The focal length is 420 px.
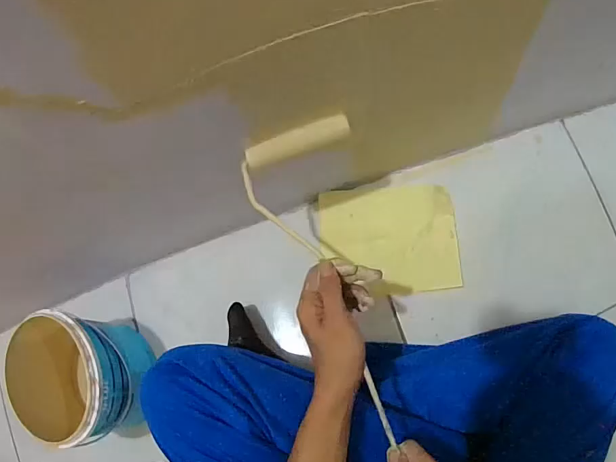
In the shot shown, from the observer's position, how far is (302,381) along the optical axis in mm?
469

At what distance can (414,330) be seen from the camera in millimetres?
581

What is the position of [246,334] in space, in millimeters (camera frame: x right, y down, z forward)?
(-87, 145, 569)

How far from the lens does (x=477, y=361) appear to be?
466 mm

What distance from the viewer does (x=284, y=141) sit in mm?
433

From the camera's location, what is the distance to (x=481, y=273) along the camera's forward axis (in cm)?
57.8

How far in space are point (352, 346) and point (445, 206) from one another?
1.065 ft

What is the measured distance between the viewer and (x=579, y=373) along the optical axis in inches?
16.25

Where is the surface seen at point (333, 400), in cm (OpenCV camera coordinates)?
(2.2, 15.8, 36.5)

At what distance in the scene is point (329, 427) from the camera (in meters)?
0.36

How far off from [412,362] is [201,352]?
26.2 cm

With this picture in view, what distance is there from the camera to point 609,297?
537mm

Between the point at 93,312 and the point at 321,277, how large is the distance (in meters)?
0.49

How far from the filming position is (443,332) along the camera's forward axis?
57.1 centimetres

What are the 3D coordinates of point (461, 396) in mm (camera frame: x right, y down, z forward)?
(184, 201, 452)
